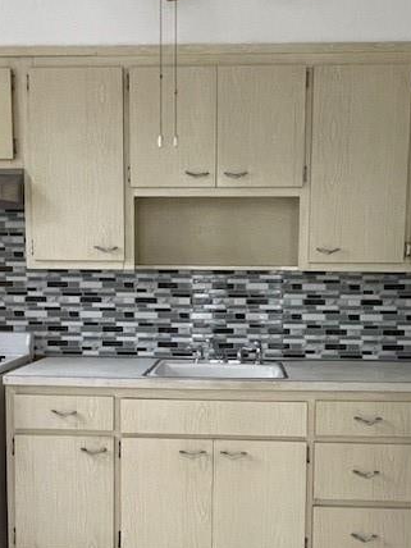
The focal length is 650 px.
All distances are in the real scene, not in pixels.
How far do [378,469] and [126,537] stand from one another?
3.50ft

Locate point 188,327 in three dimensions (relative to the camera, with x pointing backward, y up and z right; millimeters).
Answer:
(-3184, -261, -82)

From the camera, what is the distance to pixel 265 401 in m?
2.59

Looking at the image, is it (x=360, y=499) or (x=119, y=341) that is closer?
(x=360, y=499)

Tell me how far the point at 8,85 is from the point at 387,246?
1789 millimetres

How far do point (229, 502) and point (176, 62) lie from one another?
1.87 metres

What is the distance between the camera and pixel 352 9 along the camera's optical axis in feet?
9.59

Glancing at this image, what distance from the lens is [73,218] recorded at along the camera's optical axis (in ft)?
9.60

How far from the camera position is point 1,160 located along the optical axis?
116 inches

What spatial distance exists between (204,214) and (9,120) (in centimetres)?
98

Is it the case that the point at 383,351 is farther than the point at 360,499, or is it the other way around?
the point at 383,351

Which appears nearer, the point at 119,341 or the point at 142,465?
the point at 142,465

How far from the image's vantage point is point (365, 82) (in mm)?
2848

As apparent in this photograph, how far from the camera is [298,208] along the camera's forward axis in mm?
2997

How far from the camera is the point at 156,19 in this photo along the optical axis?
296 centimetres

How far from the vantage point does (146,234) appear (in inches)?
126

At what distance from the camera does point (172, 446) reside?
2.61 m

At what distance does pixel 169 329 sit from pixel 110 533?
3.28 feet

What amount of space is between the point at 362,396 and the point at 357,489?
15.1 inches

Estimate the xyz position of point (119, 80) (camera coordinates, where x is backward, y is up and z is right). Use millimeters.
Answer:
(-2900, 833, -371)

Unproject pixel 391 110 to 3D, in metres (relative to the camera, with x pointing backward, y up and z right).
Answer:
(-2.84, 0.69, 0.78)
